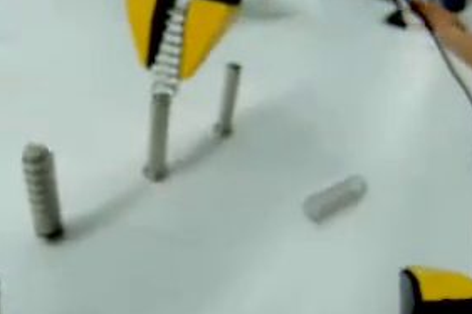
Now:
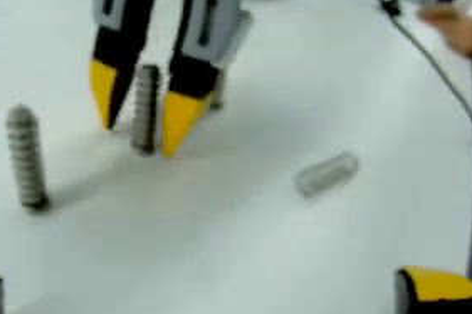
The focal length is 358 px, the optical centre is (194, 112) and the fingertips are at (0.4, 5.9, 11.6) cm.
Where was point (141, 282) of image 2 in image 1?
[155, 309]
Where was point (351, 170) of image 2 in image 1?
[359, 193]
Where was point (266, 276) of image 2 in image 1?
[276, 300]
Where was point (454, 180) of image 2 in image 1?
[461, 198]
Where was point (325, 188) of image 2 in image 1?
[334, 213]
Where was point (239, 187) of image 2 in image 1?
[250, 213]
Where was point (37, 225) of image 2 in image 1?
[52, 254]
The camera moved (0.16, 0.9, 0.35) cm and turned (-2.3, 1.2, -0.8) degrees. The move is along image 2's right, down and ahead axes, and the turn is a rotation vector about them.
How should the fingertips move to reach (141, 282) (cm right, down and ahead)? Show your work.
Match in image 1: (155, 309)
Lens distortion: too large to triangulate
Depth by eye ≈ 14.5 cm
Right of the camera ≈ -2.3 cm
Down from the camera ≈ 7.6 cm
From the fingertips = (right, down, depth) - fingertips = (-2.3, 7.6, 14.5) - (0.4, 5.9, 11.6) = (-2.7, 1.7, 2.9) cm
Between the fingers? no
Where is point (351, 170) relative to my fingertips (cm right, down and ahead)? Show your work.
Match in image 1: (359, 193)
Lens distortion: too large to triangulate
Depth by eye ≈ 22.8 cm
Right of the camera ≈ 10.9 cm
Down from the camera ≈ 4.0 cm
From the fingertips = (right, down, depth) - fingertips = (10.9, 4.0, 22.8) - (0.4, 5.9, 11.6) = (10.5, -1.9, 11.2) cm
Between the fingers? no
